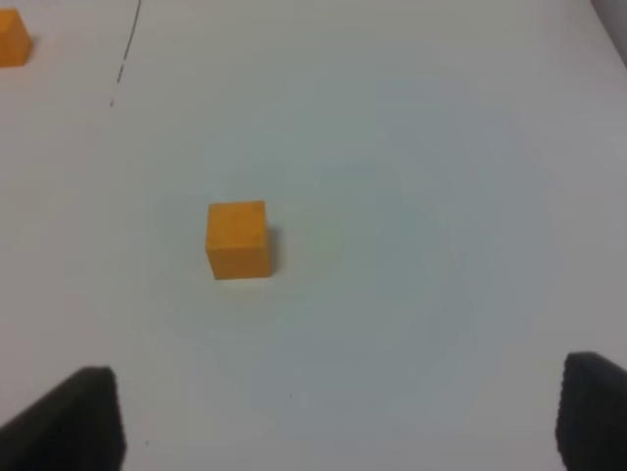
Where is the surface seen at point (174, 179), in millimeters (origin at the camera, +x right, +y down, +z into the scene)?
(-108, -48, 470)

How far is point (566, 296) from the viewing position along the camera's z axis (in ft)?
1.283

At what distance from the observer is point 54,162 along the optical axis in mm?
486

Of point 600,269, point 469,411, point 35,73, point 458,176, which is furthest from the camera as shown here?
point 35,73

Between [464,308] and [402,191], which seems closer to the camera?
[464,308]

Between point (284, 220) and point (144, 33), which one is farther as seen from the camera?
point (144, 33)

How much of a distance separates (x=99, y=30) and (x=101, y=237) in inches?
10.78

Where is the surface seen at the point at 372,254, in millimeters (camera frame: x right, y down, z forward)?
(44, 11, 418)

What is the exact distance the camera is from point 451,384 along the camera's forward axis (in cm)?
35.6

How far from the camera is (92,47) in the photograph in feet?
1.919

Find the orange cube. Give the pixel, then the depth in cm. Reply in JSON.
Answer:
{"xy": [237, 240], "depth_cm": 37.7}

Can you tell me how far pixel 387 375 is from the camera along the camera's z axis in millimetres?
360

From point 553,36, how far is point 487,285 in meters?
0.304

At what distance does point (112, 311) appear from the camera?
0.395 m

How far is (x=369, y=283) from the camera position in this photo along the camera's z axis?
0.402 metres

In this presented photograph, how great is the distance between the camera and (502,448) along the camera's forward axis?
331mm

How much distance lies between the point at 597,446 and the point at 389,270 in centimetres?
30.5

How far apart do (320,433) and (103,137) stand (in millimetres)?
313
